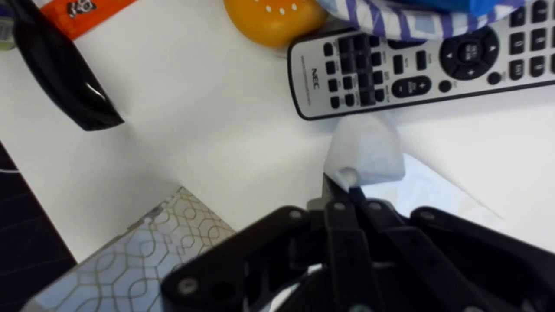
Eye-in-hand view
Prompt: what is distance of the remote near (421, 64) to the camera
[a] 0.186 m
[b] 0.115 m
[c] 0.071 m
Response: a

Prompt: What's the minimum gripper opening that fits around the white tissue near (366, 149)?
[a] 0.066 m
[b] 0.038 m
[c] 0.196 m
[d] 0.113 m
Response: b

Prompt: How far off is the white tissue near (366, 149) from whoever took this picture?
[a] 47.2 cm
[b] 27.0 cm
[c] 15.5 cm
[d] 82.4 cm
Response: c

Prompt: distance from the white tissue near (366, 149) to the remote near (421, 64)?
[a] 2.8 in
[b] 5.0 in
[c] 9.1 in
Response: a

